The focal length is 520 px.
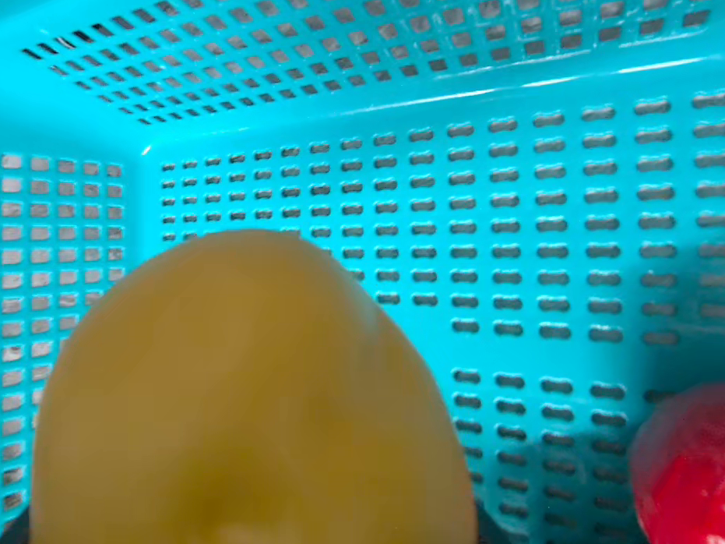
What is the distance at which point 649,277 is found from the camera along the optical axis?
202mm

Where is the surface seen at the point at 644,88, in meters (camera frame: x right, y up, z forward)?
(0.092, 0.059, 0.197)

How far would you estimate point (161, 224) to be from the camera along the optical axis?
272mm

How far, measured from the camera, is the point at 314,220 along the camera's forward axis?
0.240 meters

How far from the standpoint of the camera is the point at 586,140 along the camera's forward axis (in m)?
0.204

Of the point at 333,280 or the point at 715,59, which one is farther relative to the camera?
the point at 715,59

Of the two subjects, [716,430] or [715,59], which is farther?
[715,59]

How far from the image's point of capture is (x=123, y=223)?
26.5cm

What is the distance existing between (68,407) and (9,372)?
199 millimetres

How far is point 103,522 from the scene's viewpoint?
0.203ft

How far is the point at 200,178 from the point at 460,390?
156 mm

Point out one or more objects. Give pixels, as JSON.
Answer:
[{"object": "potato", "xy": [241, 390]}]

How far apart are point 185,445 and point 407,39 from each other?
0.159m

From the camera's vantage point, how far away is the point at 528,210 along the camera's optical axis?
0.693 feet

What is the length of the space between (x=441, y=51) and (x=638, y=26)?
58 mm

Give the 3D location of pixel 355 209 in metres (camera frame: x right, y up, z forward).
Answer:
(-0.005, 0.027, 0.238)

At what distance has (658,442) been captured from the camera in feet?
0.559

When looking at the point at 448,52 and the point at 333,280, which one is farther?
the point at 448,52
